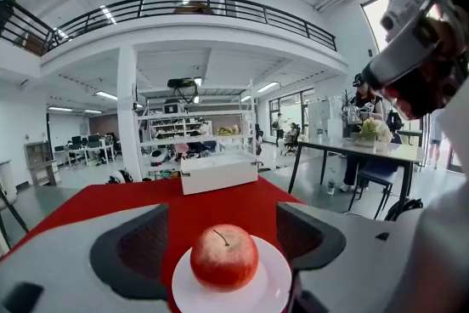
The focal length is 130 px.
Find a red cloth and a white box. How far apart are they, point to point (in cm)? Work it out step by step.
Red cloth: pixel (246, 206), depth ≈ 30.2 cm
White box: pixel (228, 170), depth ≈ 39.9 cm
Difference in the image plane ≈ 8.6 cm
Depth difference = 39.9 − 30.2 = 9.7 cm
Straight-line distance = √(difference in the image plane² + depth difference²) = √(8.6² + 9.7²) = 13.0 cm
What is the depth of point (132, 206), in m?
0.29
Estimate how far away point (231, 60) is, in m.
3.00
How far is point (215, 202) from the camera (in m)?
0.33
